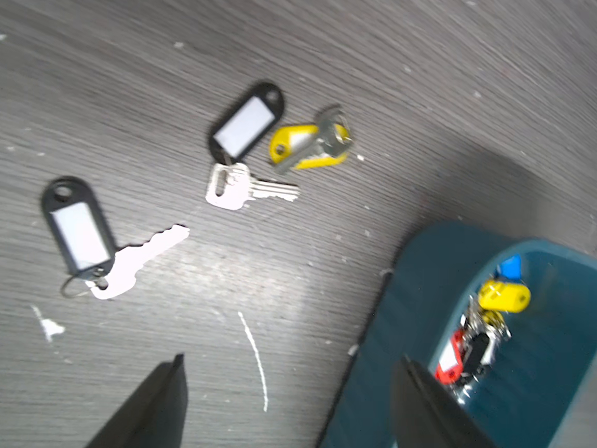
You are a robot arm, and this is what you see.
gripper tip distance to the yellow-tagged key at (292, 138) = 12 cm.
